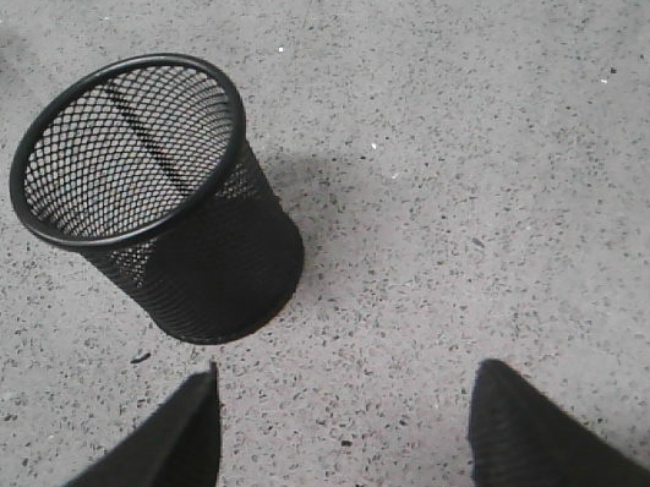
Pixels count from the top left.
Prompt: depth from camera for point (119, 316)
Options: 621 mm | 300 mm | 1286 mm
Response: 300 mm

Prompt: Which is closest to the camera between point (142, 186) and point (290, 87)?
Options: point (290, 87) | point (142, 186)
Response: point (142, 186)

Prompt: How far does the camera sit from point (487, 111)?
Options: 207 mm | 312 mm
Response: 312 mm

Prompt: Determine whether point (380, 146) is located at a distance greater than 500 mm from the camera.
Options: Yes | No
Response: No

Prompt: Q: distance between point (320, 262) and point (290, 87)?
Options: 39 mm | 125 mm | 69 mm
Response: 125 mm

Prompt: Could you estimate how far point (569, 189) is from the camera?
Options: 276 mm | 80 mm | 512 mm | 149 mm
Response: 276 mm

